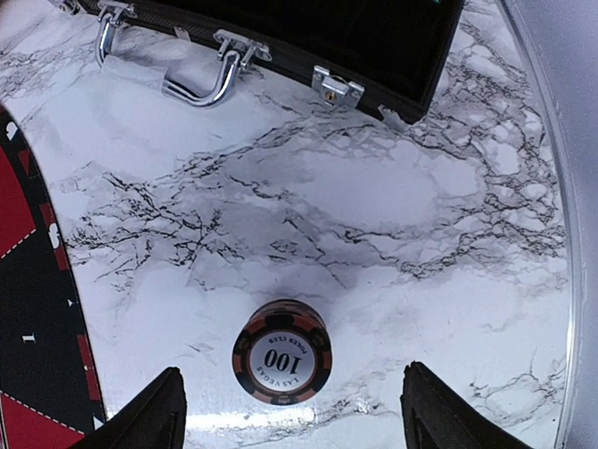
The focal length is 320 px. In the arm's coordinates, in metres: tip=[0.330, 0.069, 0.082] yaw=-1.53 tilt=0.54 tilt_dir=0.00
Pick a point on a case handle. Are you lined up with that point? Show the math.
Case handle: at (237, 50)
Where the gripper would land: (292, 360)
Offset right in the image ≈ -0.026 m
Offset up in the image ≈ 0.145 m
Image right, in the arm's axes = (cos(yaw), sin(yaw)) = (cos(-1.53), sin(-1.53)) = (0.041, -0.999)
Image up, in the arm's axes = (-sin(yaw), cos(yaw)) = (0.999, 0.041)
Move = offset right × image right + offset up × image up = -0.026 × (0.041, -0.999) + 0.145 × (0.999, 0.041) = (0.144, 0.032) m
Goal = tip + move = (0.330, 0.069) + (0.144, 0.032) = (0.474, 0.101) m
Distance to move = √(0.144² + 0.032²) = 0.148 m
Lined up (within 0.02 m)? 0.148 ≥ 0.02, so no
